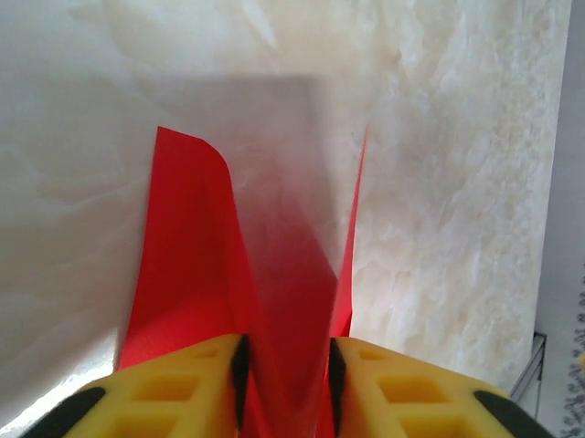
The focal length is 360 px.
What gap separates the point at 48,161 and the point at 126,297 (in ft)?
0.134

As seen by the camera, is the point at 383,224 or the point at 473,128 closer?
the point at 383,224

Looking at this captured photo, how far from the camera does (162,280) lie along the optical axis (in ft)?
0.346

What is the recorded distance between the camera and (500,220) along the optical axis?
330 mm

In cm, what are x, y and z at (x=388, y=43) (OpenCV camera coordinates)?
(4.9, -8.6, 17.2)

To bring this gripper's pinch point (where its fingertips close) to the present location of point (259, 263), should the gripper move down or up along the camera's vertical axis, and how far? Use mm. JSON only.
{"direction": "up", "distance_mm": 19}

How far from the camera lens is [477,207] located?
0.284 m

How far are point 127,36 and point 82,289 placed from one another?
67 mm

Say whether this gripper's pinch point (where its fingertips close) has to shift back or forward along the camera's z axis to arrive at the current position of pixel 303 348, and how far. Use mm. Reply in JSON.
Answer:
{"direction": "forward", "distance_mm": 64}

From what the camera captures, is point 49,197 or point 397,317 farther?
point 397,317

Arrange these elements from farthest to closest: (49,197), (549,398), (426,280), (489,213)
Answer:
(549,398), (489,213), (426,280), (49,197)

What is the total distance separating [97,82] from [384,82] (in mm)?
132

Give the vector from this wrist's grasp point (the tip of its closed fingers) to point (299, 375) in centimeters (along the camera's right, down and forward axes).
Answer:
(0.5, 3.3, 6.3)

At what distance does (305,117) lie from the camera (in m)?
0.140

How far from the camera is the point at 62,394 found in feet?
0.304

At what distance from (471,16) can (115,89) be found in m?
0.238

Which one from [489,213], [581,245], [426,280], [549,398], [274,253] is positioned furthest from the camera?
[549,398]

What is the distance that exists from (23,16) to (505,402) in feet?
0.401

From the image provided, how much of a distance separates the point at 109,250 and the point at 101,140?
0.096 ft

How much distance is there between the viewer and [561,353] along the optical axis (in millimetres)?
550

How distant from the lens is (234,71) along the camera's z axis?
4.56 inches

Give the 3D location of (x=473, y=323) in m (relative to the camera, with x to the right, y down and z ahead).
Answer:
(0.164, 0.089, 0.313)

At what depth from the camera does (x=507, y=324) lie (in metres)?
0.396

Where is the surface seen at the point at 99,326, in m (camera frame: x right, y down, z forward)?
(-0.051, 0.028, 0.097)

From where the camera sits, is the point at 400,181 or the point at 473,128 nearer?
the point at 400,181

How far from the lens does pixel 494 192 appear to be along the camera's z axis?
0.308 meters

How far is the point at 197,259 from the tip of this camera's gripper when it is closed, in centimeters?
4.1
